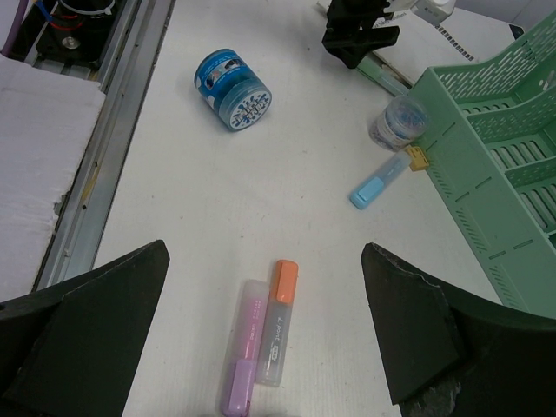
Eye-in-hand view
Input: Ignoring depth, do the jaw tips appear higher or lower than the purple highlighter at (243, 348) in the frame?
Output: higher
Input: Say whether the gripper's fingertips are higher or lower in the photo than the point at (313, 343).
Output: higher
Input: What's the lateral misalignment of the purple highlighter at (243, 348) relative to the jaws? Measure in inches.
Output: 1 to the left
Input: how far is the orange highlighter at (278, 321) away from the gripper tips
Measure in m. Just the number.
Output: 0.19
